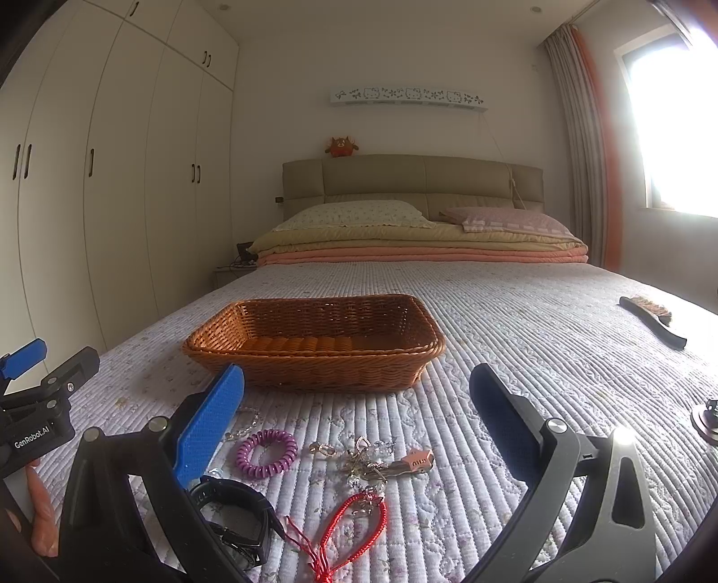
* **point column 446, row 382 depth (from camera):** 29.7cm
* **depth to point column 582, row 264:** 109.3cm
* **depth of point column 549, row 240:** 116.0cm
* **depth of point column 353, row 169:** 168.2cm
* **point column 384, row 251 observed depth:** 119.9cm
